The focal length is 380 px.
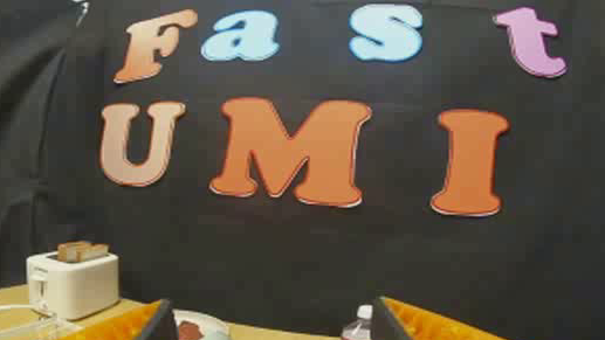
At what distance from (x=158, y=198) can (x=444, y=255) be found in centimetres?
69.1

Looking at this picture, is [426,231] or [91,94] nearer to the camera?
[426,231]

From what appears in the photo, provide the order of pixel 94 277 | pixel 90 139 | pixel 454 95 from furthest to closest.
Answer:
1. pixel 90 139
2. pixel 454 95
3. pixel 94 277

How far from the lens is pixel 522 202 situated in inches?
29.35

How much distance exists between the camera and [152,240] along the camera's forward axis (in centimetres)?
89.7

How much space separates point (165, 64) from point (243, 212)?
50.6 centimetres

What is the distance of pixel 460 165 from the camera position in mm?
781

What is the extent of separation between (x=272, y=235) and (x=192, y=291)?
0.262 meters

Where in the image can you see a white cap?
(364, 313)

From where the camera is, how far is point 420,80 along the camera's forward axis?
817mm

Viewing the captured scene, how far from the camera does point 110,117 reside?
0.972 meters

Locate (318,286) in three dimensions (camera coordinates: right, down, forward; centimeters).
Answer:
(4.0, 29.4, 80.7)

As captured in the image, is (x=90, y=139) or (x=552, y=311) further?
(x=90, y=139)

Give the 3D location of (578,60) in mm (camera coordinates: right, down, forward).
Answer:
(707, -315, 743)

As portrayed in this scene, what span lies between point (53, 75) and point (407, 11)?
1.129 meters

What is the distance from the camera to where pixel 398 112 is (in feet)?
2.685

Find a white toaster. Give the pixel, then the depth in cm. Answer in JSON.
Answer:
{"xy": [74, 280], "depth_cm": 62.0}

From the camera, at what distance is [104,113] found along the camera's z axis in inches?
38.57

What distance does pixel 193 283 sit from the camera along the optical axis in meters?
0.862
